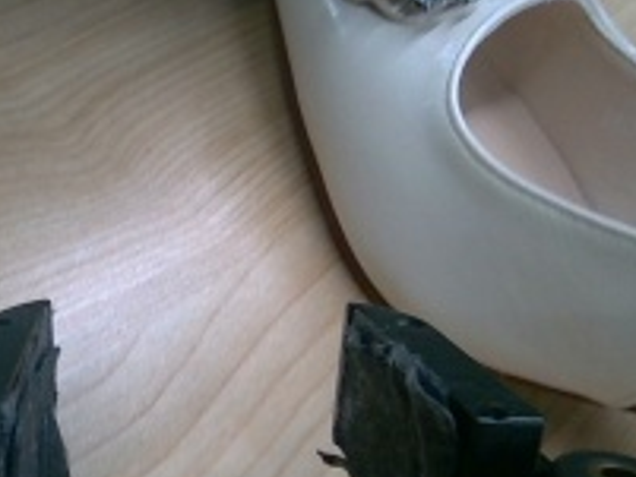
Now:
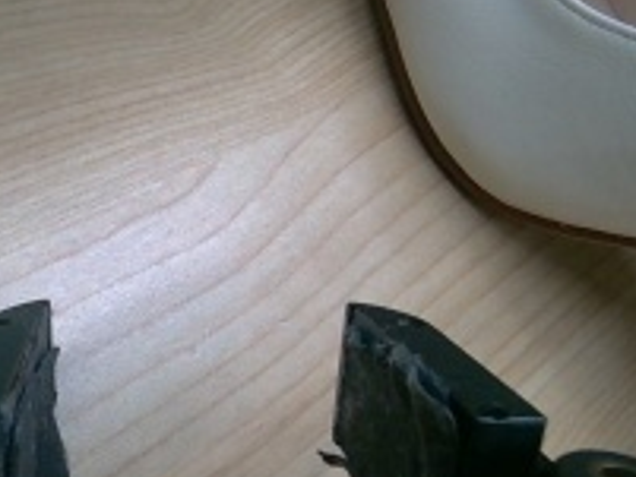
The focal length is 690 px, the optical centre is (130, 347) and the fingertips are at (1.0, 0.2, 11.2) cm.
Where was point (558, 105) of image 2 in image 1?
[485, 263]
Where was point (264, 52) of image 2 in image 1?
[185, 200]
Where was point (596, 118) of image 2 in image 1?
[524, 279]
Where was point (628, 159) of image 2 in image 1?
[562, 322]
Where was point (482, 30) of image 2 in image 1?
[406, 181]
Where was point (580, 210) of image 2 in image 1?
[518, 361]
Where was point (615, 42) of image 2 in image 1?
[535, 208]
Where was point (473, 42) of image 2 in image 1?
[396, 193]
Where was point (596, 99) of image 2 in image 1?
[523, 261]
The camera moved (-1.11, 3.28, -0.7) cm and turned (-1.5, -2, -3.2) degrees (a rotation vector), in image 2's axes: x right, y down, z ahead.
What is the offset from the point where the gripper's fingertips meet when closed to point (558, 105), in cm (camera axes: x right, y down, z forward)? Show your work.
In image 1: (485, 263)
Lens distortion: small
With the camera's turn undone = (485, 263) rotated by (1.5, 2, 3.2) degrees = (522, 264)
Shift in y = 264 - 105 = 159 px
Pixels from centre = 264 - 347 = -83 px
Depth = (focal length · move down - pixels from centre · move ahead) / shift = (690 · 3.28 - (-83) · (-0.7)) / 159 = (2263.2 - 58.1) / 159 = 2205.1 / 159 = 13.9 cm
Right of the camera ≈ 8.8 cm
Down from the camera ≈ -4.9 cm
Offset = (right, down, depth) - fingertips = (8.8, -4.9, 13.9) - (1.0, 0.2, 11.2) = (7.8, -5.1, 2.7) cm
Between the fingers? no
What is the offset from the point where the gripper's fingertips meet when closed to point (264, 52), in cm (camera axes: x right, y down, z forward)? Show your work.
In image 1: (185, 200)
Lens distortion: small
With the camera's turn undone = (185, 200) rotated by (1.5, 2, 3.2) degrees = (218, 184)
Shift in y = 184 - 52 = 132 px
Pixels from centre = 184 - 347 = -163 px
Depth = (focal length · move down - pixels from centre · move ahead) / shift = (690 · 3.28 - (-163) · (-0.7)) / 132 = (2263.2 - 114.1) / 132 = 2149.1 / 132 = 16.3 cm
Right of the camera = (x - centre x) · depth / focal length = (264 - 130) · 16.3 / 690 = 3.2 cm
Down from the camera = (y - centre y) · depth / focal length = (52 - 347) · 16.3 / 690 = -7.0 cm
Offset = (right, down, depth) - fingertips = (3.2, -7.0, 16.3) - (1.0, 0.2, 11.2) = (2.2, -7.2, 5.1) cm
Between the fingers? no
